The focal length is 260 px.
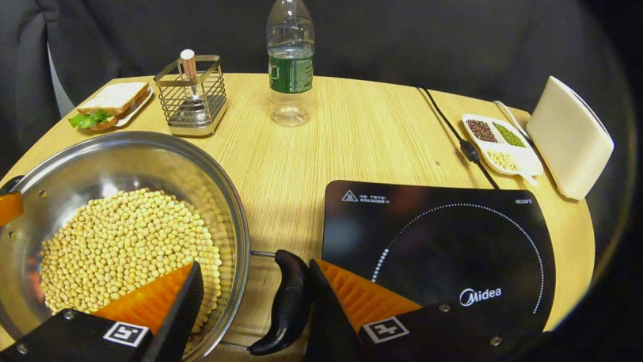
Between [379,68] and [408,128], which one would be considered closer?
[408,128]

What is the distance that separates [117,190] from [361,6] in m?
0.60

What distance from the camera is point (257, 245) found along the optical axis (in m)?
0.23

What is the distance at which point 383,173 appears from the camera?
1.064 ft

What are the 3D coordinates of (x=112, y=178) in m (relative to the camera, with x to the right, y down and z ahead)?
(-0.220, 0.003, 0.204)

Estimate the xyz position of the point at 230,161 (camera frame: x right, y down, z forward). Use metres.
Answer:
(-0.119, -0.028, 0.315)

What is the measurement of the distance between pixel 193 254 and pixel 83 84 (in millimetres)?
858

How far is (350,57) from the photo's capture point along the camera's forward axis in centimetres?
55.0

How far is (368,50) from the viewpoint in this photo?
0.53m

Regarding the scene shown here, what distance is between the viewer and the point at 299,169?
31.7cm

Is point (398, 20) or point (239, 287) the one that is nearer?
point (239, 287)

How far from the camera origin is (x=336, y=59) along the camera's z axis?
0.55m

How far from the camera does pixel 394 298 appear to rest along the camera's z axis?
4.06 inches

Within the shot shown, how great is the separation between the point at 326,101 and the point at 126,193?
1.206ft

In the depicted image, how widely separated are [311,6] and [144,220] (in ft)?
1.83

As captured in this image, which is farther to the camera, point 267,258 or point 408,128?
point 408,128

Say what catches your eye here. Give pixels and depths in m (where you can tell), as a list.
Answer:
- table [360,127]: 0.394 m
- black induction cooktop [439,245]
- wire basket [192,94]
- water bottle [291,55]
- white box [570,135]
- steel pot [107,165]: 0.195 m

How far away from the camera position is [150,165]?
0.21 m
